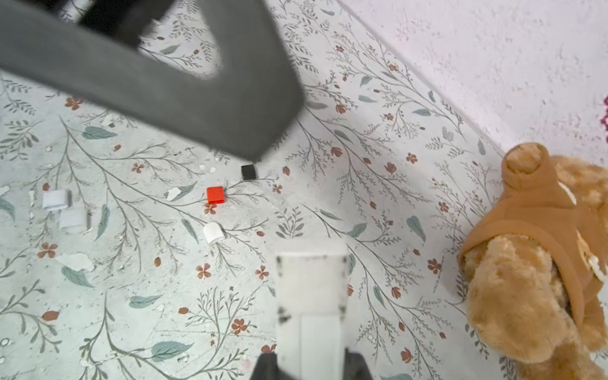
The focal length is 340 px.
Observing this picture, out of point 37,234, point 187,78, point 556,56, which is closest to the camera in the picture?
point 187,78

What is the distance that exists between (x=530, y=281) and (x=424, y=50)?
0.429 meters

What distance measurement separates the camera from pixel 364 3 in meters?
0.613

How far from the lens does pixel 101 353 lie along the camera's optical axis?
269 mm

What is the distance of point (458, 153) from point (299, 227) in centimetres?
27.2

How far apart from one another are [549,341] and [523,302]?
2.8cm

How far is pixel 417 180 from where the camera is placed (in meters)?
0.436

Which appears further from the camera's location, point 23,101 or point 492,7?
point 492,7

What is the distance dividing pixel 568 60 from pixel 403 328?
39.3 cm

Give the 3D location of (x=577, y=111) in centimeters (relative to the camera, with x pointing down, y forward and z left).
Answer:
(-10.0, 44.5, -37.4)

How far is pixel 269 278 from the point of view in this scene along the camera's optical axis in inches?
12.93

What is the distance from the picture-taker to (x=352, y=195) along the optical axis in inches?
15.74

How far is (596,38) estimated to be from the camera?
0.402 metres

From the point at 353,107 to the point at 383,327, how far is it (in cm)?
28.0

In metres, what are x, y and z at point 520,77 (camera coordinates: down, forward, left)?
(-0.153, 0.477, -0.316)

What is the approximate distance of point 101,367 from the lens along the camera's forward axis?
0.868 feet

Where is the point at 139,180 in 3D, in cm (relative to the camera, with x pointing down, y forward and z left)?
(-1.0, 34.9, 17.0)

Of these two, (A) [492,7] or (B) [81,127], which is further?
(A) [492,7]

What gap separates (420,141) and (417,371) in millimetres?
283

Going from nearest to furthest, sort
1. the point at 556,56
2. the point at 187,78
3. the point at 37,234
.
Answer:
the point at 187,78, the point at 37,234, the point at 556,56

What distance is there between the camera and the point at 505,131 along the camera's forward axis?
1.709ft

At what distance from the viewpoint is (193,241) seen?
33.0 cm
